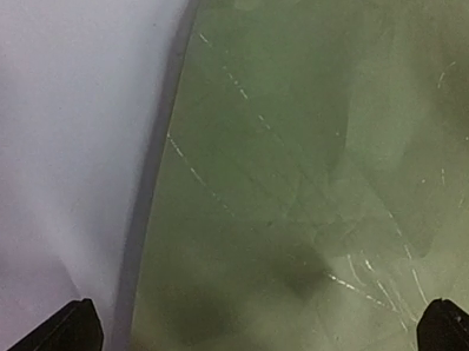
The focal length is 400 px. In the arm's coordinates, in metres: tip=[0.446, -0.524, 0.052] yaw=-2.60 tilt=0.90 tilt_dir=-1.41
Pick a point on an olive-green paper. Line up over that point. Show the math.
Olive-green paper: at (362, 170)
Going straight down, the gripper lands at: (219, 311)
Gap right in the image: about 0.060 m
Gap up in the image: about 0.056 m
Image right, in the arm's axes = (cos(yaw), sin(yaw)) = (cos(-2.60), sin(-2.60)) = (-0.857, -0.516)
Image up, in the arm's axes = (-sin(yaw), cos(yaw)) = (0.516, -0.857)
Move = gap right * image right + gap up * image up = 0.060 * (-0.857, -0.516) + 0.056 * (0.516, -0.857) = (-0.023, -0.079) m
Goal = tip + move = (0.446, -0.524) + (-0.023, -0.079) = (0.423, -0.603) m
Length of the move = sqrt((-0.023)^2 + (-0.079)^2) = 0.082 m
Lined up before moving (within 0.02 m)? 0.082 >= 0.02, so no
